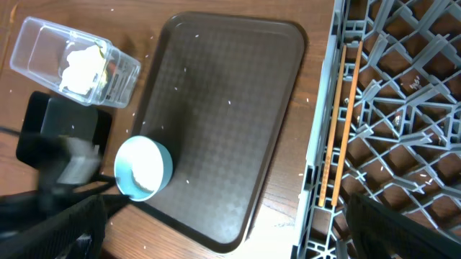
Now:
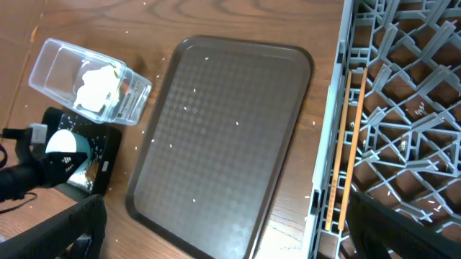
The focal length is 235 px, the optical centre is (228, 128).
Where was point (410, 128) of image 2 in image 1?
[405, 102]
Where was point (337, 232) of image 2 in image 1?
[330, 207]
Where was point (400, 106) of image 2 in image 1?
[395, 80]
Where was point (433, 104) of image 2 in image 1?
[428, 77]
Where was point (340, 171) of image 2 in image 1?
[334, 148]
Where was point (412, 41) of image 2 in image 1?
[409, 11]
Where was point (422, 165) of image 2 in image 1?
[416, 137]
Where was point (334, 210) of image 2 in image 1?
[327, 186]
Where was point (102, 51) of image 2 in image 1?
[87, 30]
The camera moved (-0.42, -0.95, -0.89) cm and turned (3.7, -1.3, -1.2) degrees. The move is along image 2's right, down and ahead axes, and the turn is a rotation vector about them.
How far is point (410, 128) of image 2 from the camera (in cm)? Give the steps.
In image 1: (405, 102)
Lens distortion: small
With the camera's turn undone = (405, 102) rotated by (-3.7, 1.3, 1.2) degrees = (413, 121)
Shift in y = 121 - 128 = -7 px, too small to triangulate
Depth by eye: about 31.6 cm
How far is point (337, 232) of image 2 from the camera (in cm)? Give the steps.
In image 1: (330, 207)
Lens distortion: small
With the camera's turn undone = (330, 207) rotated by (-3.7, 1.3, 1.2) degrees = (337, 227)
Shift in y = 227 - 232 = -5 px, too small to triangulate
Depth by eye: about 33.1 cm
